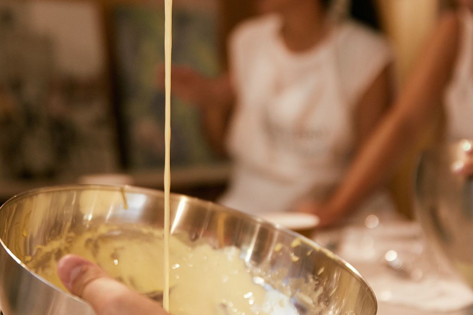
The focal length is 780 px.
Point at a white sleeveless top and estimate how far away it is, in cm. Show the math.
Position in the image: (295, 111)
Edge pixels: (251, 211), (345, 22)
Apparent size = sqrt((345 - 251)^2 + (211 - 22)^2) = 211 px
Real size: about 50.0 cm
Depth = focal length * real size / apparent size = 780 * 50.0 / 211 = 184.8 cm
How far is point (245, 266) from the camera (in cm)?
100.5
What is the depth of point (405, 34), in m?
2.251
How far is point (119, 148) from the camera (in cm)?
243.7
